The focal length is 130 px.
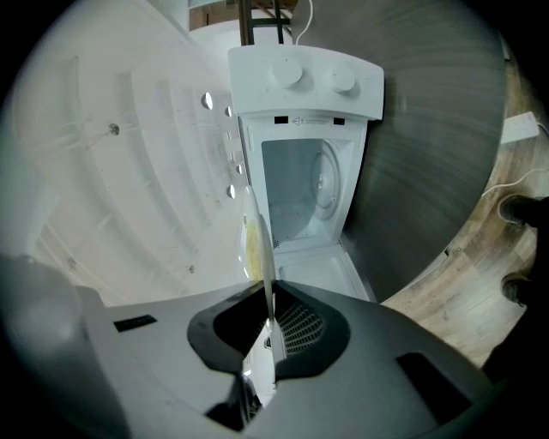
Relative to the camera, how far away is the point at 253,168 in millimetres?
217

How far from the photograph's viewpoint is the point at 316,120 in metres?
0.18

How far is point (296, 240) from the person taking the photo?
402 millimetres

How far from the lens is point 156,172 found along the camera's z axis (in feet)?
8.67

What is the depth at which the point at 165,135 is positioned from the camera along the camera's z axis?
9.034ft

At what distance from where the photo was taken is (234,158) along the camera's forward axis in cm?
628.5

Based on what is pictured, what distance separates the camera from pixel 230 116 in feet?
16.41

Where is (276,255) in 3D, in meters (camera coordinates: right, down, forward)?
(0.007, 0.106, 0.366)

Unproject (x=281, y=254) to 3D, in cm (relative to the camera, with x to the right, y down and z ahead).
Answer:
(2.2, 10.5, 36.9)

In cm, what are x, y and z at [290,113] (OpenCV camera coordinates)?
(2.5, -16.0, 16.6)

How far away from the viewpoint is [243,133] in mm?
178

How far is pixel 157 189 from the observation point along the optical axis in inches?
106.70
